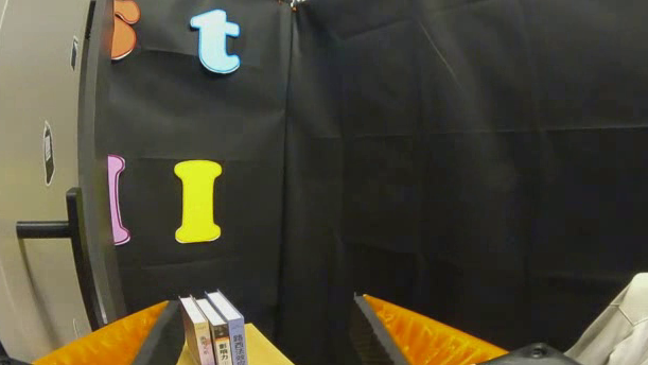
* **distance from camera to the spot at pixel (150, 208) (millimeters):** 941
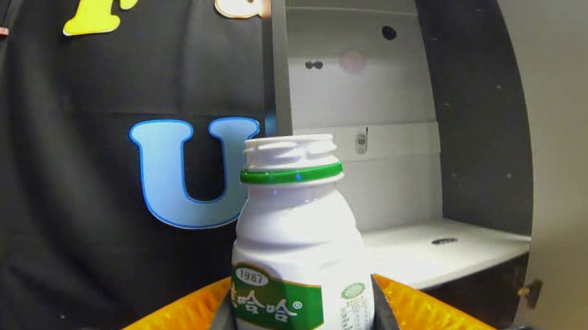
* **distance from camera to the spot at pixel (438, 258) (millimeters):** 392
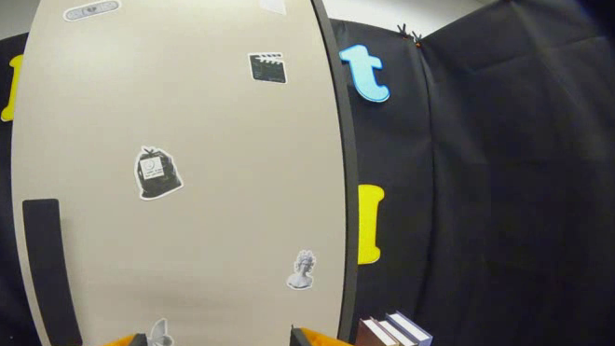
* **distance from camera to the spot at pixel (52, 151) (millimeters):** 191
